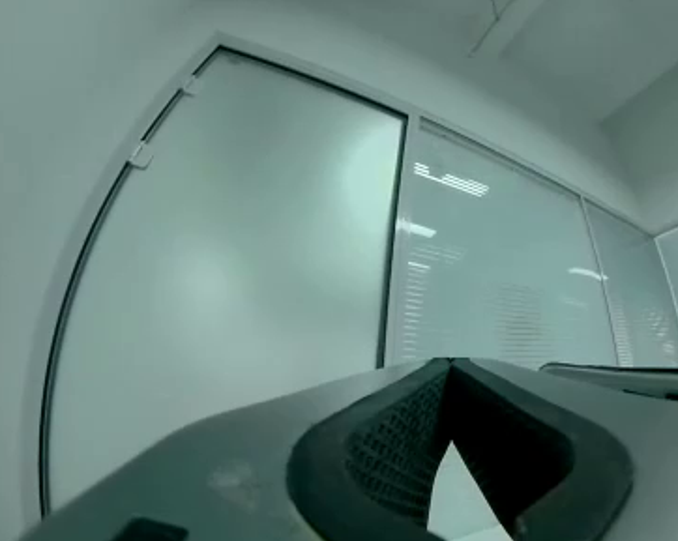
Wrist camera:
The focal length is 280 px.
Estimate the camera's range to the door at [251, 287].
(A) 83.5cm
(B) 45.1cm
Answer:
A
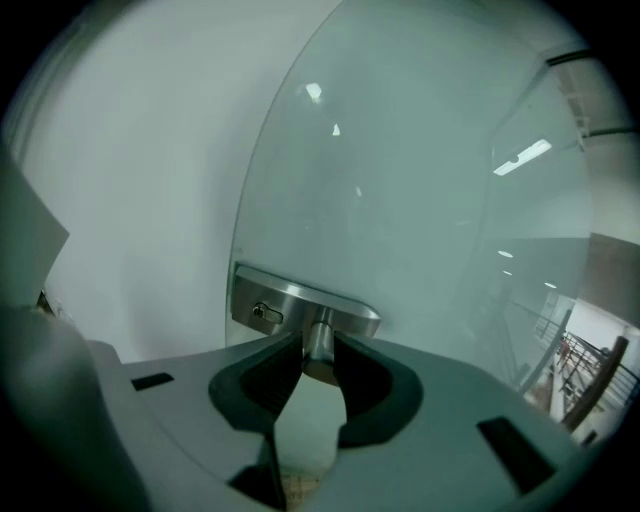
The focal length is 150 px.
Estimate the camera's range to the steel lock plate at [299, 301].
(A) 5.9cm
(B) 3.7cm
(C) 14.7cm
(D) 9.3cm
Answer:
C
